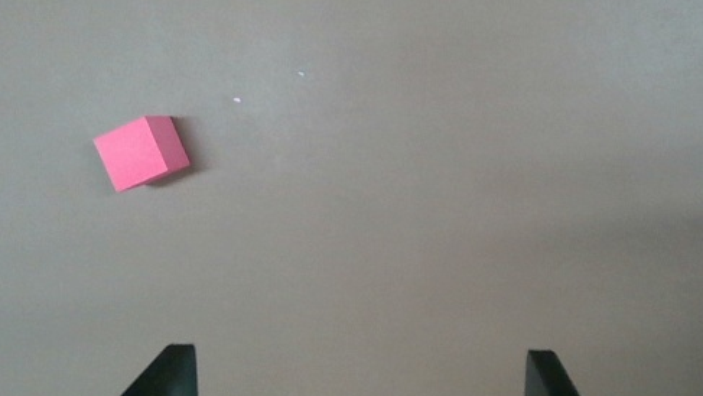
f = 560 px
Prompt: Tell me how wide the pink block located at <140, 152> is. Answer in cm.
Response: roughly 7.7 centimeters

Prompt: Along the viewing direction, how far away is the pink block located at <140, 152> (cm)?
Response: roughly 57.3 centimeters

